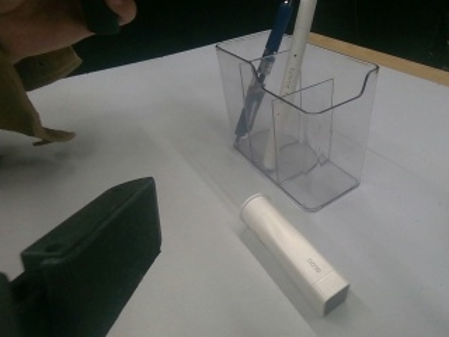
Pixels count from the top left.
- If a card slides sideways across the lens and the white tube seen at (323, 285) is still visible after the blue pen seen at (254, 93) is hidden, which side did the card come from, left or right?
- left
- Seen from the camera, is the motion left or right when the hand shifts sideways from where the blue pen seen at (254, 93) is to where the white tube is?
- right
- With only the camera's flash lighting them and equally reflective surfaces, which should I tell someone will look brighter, the white pen seen at (288, 82) or the white tube?
- the white tube
